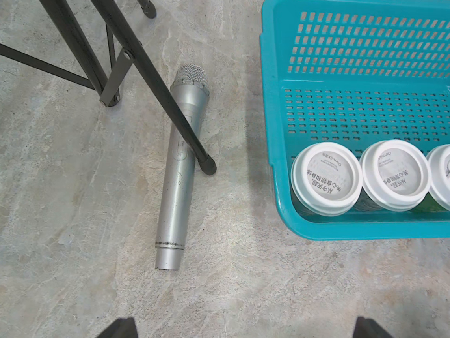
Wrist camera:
1. Where does the teal basket at (x=431, y=72) sit laterally compared with the fingertips? [cm] Just the number. Use signs: + is right.
27.2
2. how far left or right do the fingers have to go to be in line with the grey microphone at (x=190, y=91)
[cm] Just the number. Positive means right.
-6.8
3. State the up/down offset of the grey microphone at (x=190, y=91) from the gripper's pointing line in the gripper's own frame. [cm] Just the number. Positive means down.
-2.9
4. How much more forward travel do the fingers need to be level with the teal basket at (x=431, y=72)? [cm] Just the number.
34.9
5. How far is it, along the gripper's heading, from the fingertips to the grey microphone at (x=190, y=91)? [cm] Just the number.
26.1
